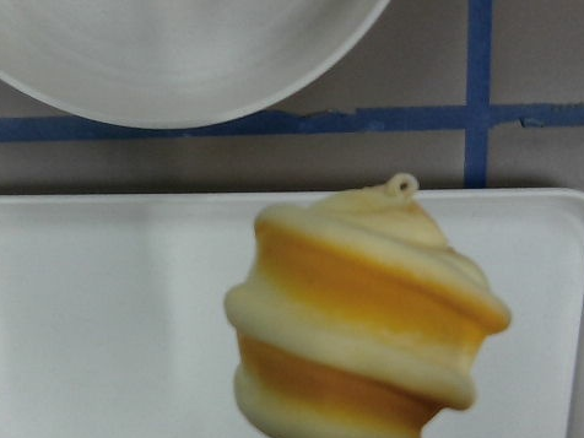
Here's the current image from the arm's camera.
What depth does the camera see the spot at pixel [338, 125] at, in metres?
0.241 metres

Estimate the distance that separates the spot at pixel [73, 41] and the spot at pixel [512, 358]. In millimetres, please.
237 millimetres

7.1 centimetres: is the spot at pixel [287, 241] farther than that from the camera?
Yes

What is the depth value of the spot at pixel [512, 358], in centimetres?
26.8 centimetres

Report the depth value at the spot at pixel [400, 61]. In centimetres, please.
23.6 centimetres

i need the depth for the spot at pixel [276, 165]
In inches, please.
9.6 inches

